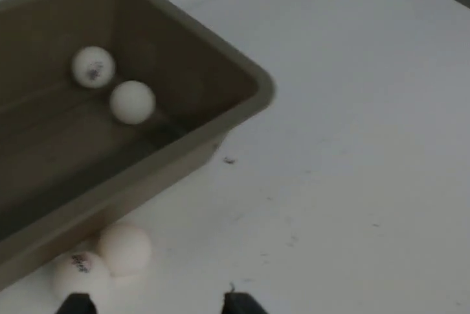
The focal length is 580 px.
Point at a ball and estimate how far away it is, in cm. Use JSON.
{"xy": [133, 95], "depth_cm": 53.1}
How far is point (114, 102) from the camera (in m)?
0.54
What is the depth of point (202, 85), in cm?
52.0
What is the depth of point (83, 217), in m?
0.36
